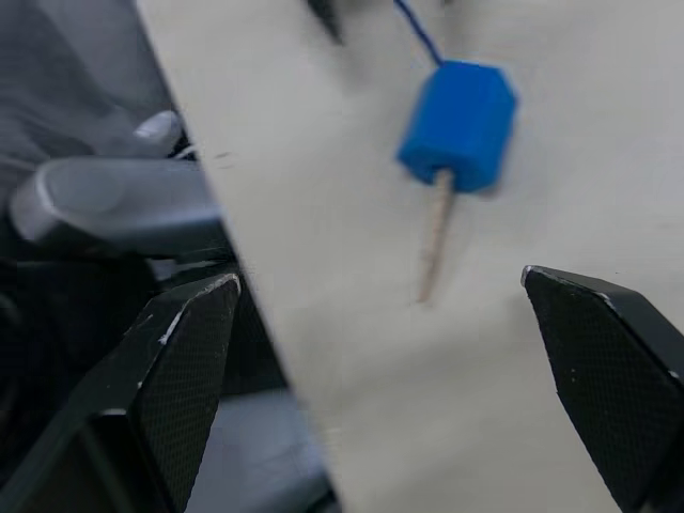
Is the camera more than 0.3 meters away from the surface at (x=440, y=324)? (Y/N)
N
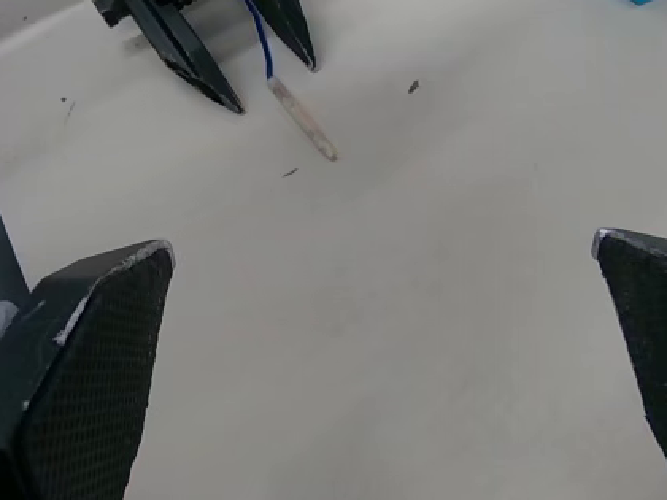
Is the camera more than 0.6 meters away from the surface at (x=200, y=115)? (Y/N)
N
